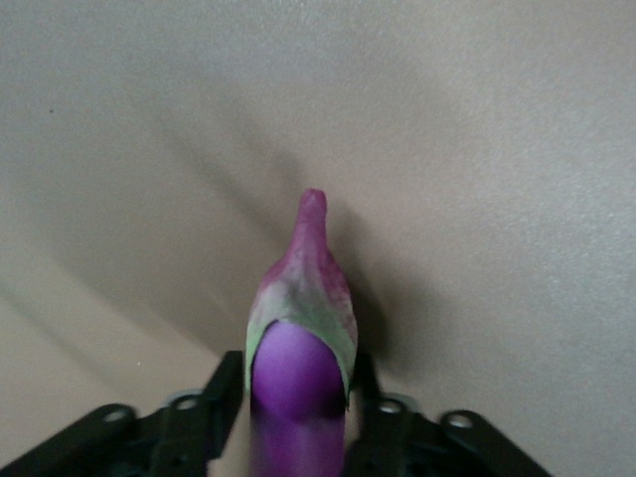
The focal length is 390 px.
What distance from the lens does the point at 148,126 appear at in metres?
0.144

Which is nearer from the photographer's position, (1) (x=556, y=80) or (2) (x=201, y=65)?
(1) (x=556, y=80)

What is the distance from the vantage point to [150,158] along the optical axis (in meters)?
0.148

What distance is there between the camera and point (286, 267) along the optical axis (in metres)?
0.116

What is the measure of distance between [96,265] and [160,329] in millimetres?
39

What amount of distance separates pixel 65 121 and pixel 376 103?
4.82 inches

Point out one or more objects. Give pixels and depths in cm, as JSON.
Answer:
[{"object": "purple eggplant", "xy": [297, 348], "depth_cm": 11.3}]

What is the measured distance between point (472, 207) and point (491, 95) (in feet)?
0.113

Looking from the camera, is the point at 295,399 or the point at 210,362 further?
the point at 210,362

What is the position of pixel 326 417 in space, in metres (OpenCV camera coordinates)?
(0.002, 0.055, 0.120)

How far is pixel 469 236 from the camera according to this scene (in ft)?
0.425

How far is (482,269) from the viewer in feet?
0.432

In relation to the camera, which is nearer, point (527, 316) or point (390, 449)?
point (390, 449)

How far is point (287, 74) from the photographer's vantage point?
0.419 feet

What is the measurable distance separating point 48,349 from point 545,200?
22.7 cm

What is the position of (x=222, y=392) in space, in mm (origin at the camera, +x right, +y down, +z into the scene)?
(-33, 50, 129)

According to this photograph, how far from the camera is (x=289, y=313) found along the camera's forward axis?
0.370ft

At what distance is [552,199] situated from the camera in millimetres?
120
